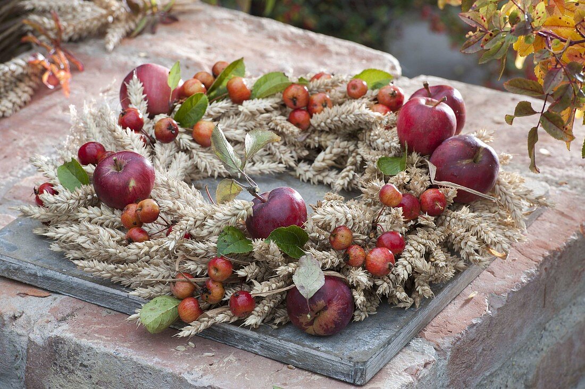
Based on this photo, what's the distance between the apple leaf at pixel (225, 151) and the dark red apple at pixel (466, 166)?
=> 9.9in
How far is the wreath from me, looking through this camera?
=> 36.9in
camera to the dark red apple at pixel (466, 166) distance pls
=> 39.8in
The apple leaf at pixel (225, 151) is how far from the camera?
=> 38.4in
